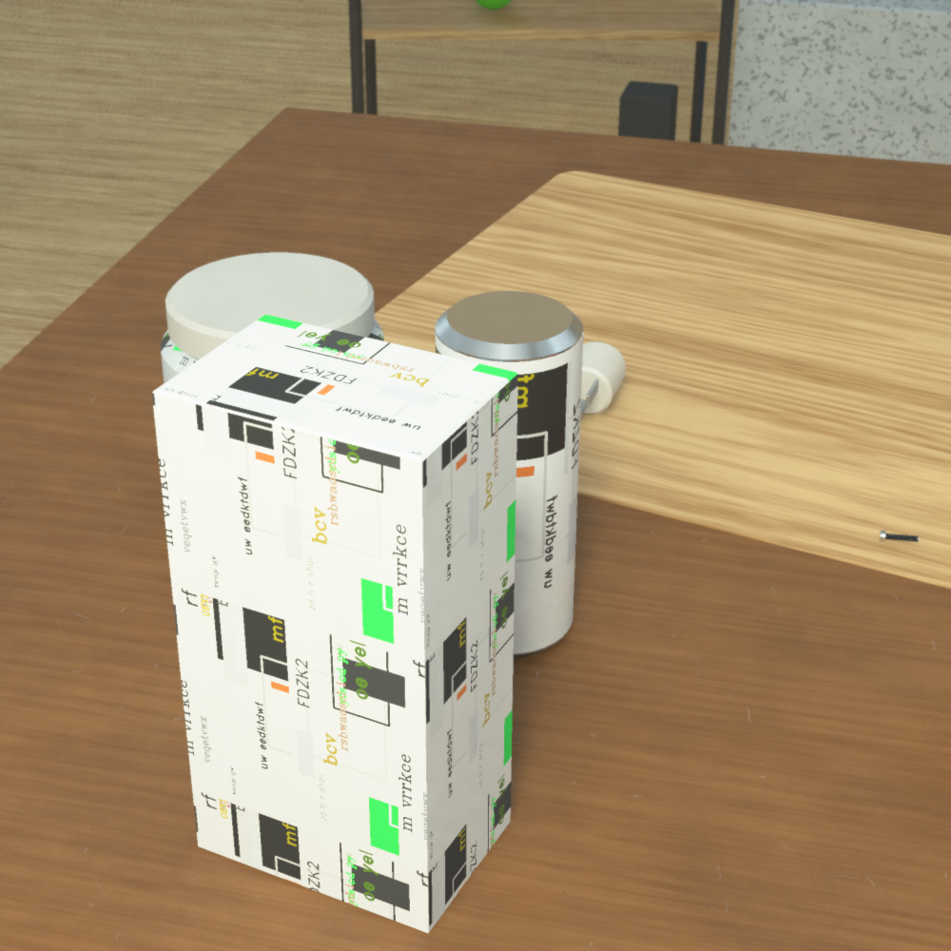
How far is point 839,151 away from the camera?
9.220 ft

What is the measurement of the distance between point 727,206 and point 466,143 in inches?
7.85

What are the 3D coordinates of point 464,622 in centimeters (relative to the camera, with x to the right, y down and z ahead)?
(-0.3, 4.3, 51.3)

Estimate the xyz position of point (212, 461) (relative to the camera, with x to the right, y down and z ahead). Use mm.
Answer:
(-75, -4, 496)

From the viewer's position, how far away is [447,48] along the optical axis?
145.87 inches

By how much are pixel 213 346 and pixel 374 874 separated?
195 mm

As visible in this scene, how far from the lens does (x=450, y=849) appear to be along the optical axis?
1.790 ft

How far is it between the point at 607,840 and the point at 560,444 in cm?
14.1

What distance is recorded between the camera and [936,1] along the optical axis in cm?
271.6

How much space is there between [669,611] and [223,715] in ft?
0.727

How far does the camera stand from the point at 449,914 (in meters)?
0.554

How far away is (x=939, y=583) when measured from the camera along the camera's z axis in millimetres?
716

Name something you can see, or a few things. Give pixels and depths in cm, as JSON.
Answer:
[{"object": "box", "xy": [344, 608], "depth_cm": 49.8}]

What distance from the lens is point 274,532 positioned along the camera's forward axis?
1.631ft

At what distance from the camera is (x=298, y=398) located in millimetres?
489

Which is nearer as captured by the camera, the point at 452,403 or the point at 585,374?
the point at 452,403

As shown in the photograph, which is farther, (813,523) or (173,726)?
(813,523)

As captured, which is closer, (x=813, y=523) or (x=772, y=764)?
(x=772, y=764)
